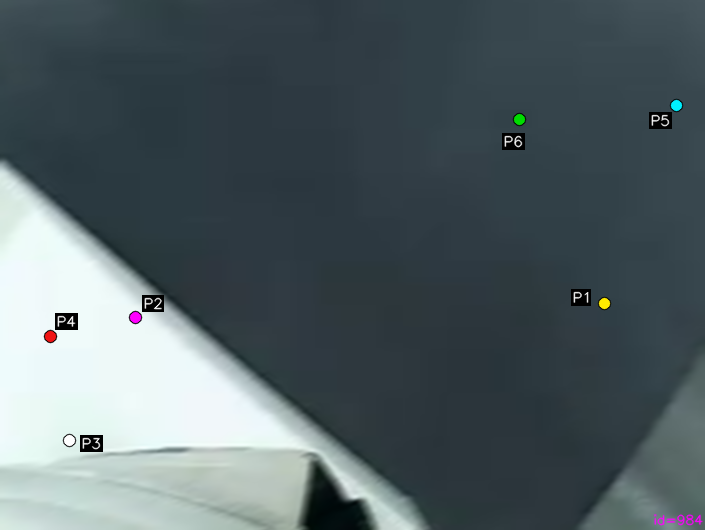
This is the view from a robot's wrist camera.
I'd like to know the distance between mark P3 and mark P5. 0.562 m or so.
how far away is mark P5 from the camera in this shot 0.447 m, roughly.
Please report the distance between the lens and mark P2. Estimated at 0.397 m.
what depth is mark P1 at Estimated at 0.399 m.
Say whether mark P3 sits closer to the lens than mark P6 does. yes
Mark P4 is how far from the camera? Maybe 0.393 m.
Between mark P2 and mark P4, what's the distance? My estimate is 0.072 m.
